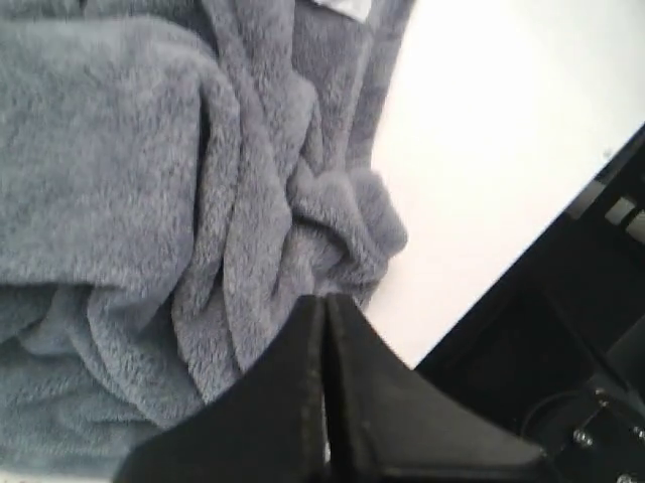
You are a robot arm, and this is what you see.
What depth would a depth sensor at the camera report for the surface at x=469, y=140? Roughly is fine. 29 centimetres
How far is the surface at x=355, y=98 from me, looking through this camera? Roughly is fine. 27 centimetres
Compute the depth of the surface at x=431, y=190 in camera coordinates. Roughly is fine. 29 centimetres
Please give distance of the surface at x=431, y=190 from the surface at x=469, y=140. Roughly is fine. 4 centimetres
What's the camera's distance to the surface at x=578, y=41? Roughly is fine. 28 centimetres
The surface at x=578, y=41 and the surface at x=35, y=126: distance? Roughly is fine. 28 centimetres
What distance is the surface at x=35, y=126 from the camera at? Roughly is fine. 19 centimetres
